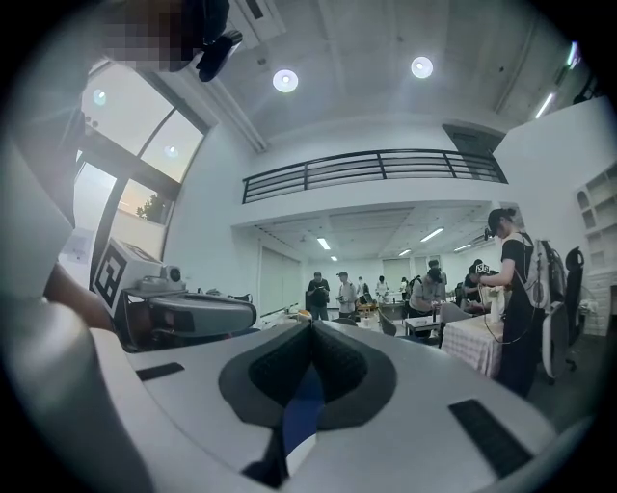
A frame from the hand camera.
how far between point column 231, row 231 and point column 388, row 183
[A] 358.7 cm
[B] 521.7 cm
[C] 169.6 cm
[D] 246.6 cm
[A]
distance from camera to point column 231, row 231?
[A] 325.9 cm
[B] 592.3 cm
[A]
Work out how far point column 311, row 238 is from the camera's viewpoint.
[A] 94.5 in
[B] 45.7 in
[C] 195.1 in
[C]
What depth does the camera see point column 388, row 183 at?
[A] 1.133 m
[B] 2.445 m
[B]
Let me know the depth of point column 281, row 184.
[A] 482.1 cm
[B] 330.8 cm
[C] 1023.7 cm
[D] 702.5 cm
[B]
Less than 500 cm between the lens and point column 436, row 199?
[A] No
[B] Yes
[B]
